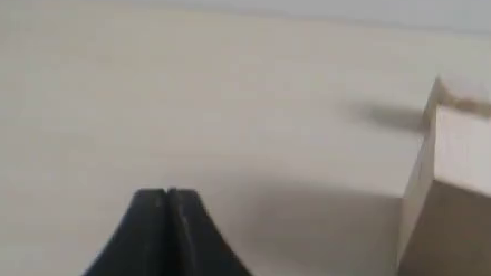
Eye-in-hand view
left or right: which way must the tiny cube at (458, 98) be moved to line up with the gripper?

left

Compared with the large cube at (469, 209), is the tiny cube at (458, 98) farther from the camera or closer to it?

farther

Direction in the image for moving the tiny cube at (458, 98) to the large cube at (469, 209)? Answer up or down.

down

